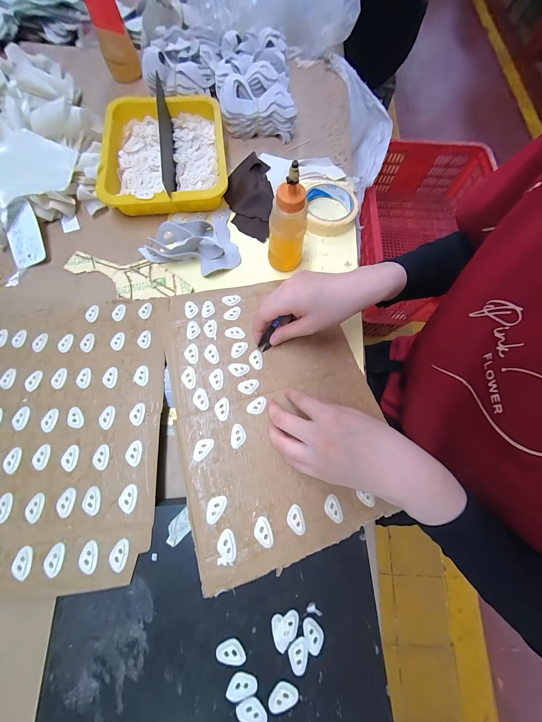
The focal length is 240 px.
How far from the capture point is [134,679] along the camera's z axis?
20.9 centimetres

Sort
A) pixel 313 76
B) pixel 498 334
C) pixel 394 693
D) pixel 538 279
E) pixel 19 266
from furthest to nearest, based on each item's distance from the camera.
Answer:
pixel 394 693 > pixel 313 76 > pixel 19 266 > pixel 498 334 > pixel 538 279

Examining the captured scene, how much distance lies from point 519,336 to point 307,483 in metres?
0.236

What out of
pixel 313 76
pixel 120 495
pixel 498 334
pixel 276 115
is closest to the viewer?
pixel 498 334

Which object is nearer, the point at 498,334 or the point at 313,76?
the point at 498,334

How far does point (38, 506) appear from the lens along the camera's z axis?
0.802 feet

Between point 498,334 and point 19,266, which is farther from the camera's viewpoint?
point 19,266

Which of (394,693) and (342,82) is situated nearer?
(342,82)

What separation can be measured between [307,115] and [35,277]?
579mm

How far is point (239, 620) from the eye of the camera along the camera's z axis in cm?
22.5

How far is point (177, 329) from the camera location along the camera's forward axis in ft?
1.005

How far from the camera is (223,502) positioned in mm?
242

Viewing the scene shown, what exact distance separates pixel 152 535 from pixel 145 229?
42.7 cm

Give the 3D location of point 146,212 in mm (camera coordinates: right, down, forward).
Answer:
(-202, -240, 383)

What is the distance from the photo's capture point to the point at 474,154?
79.0 cm

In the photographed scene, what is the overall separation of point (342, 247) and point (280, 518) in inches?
15.35

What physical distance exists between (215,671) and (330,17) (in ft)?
3.994

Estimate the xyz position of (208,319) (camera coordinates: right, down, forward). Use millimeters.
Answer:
(-83, -55, 315)

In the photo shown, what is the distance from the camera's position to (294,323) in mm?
281

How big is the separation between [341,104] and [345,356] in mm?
566

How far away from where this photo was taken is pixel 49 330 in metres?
0.320

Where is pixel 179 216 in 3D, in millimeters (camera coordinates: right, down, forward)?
(-149, -236, 386)

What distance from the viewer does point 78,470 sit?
259 millimetres
